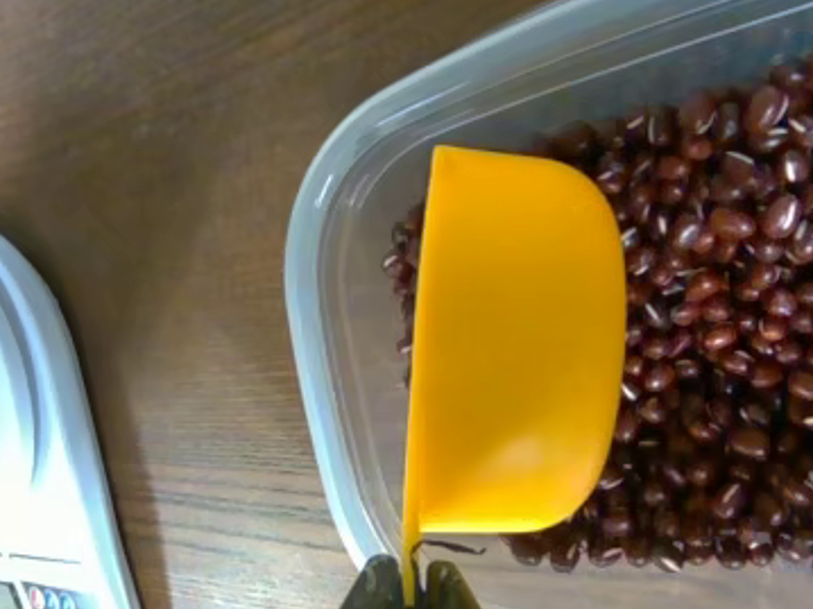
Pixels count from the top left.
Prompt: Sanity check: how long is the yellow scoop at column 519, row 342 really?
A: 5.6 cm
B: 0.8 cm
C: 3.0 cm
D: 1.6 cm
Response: A

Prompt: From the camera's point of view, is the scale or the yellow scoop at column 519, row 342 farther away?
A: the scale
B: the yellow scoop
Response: A

